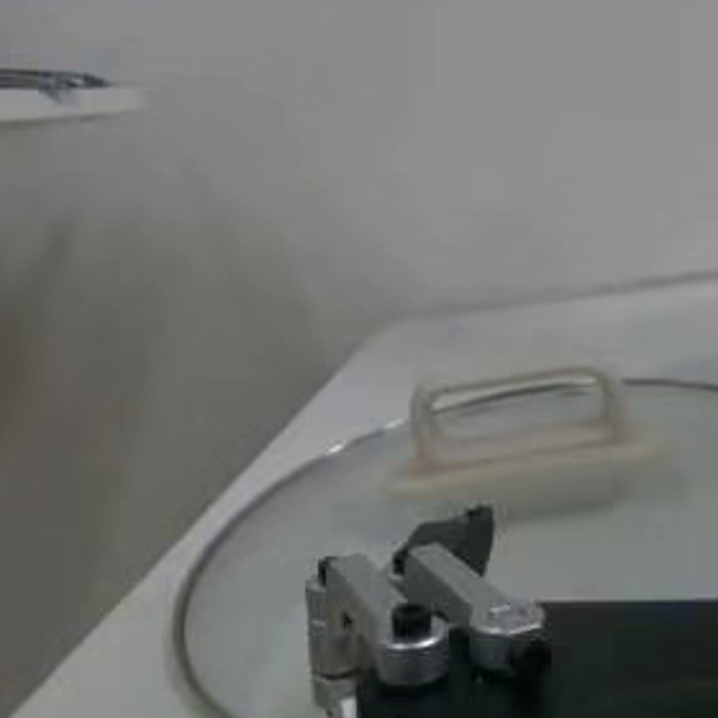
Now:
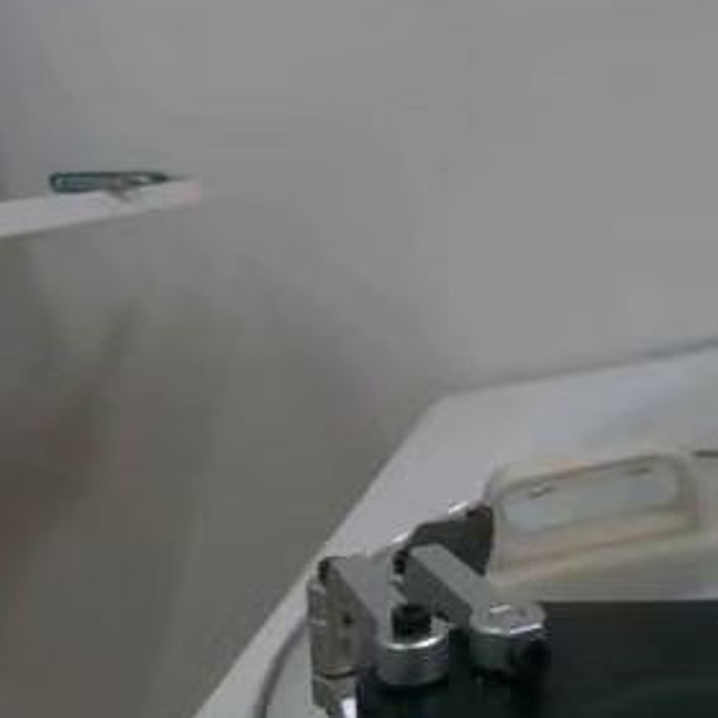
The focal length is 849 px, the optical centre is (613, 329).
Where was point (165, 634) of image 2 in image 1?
[98, 548]
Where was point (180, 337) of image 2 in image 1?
[119, 248]
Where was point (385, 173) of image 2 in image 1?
[336, 90]
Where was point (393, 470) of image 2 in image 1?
[331, 387]
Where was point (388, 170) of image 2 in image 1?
[338, 88]
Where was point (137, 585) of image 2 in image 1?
[70, 498]
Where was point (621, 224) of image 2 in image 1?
[573, 156]
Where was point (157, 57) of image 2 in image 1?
out of view
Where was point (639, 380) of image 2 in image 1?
[583, 313]
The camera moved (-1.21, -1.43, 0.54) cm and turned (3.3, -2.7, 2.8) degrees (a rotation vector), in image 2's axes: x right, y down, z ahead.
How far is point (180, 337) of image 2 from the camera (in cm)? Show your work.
Same point in image 1: (119, 248)
Lens distortion: small
Without the rotation = (119, 248) rotated by (-3.3, 2.7, -2.8) degrees = (170, 321)
Shift in y = 321 - 337 = -16 px
Pixels from centre = 321 - 329 = -8 px
Depth = (focal length · move down - pixels from centre · move ahead) / shift = (849 · (-1.43) - (-8) · 0.54) / (-16) = (-1214.07 - (-4.32)) / (-16) = -1209.75 / (-16) = 75.6 cm
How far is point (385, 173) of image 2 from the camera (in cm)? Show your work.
Same point in image 1: (336, 90)
Lens distortion: small
Without the rotation = (336, 90) rotated by (-3.3, 2.7, -2.8) degrees = (373, 157)
Shift in y = 157 - 173 = -16 px
Pixels from centre = 157 - 329 = -172 px
Depth = (focal length · move down - pixels from centre · move ahead) / shift = (849 · (-1.43) - (-172) · 0.54) / (-16) = (-1214.07 - (-92.88)) / (-16) = -1121.19 / (-16) = 70.1 cm
